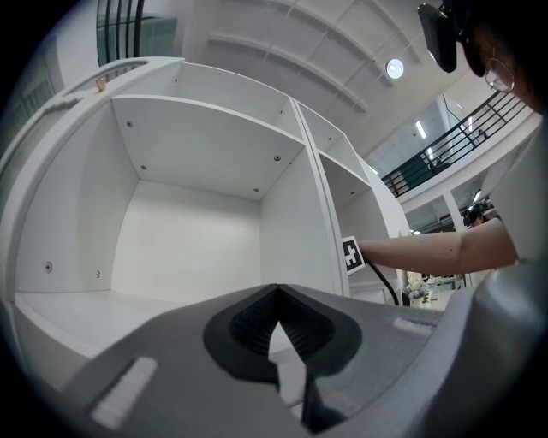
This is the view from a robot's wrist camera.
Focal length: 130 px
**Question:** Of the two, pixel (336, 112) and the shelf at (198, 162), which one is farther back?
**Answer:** pixel (336, 112)

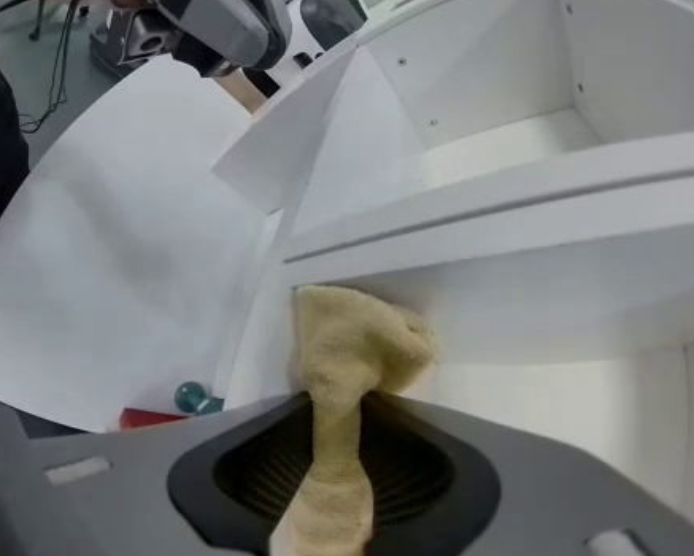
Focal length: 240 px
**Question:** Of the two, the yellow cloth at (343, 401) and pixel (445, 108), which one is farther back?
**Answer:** pixel (445, 108)

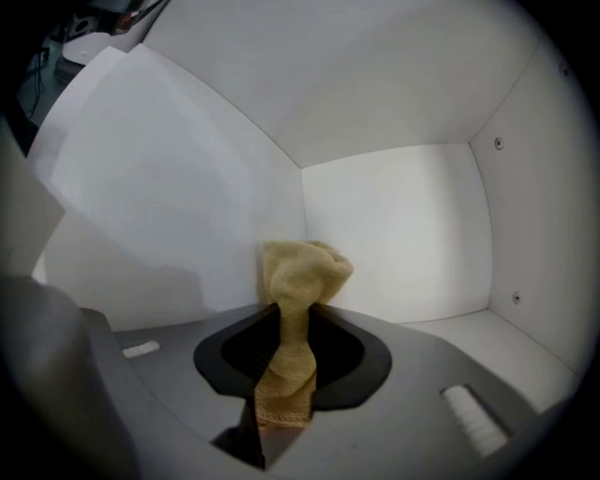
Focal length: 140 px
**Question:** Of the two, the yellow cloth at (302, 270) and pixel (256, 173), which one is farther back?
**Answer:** pixel (256, 173)

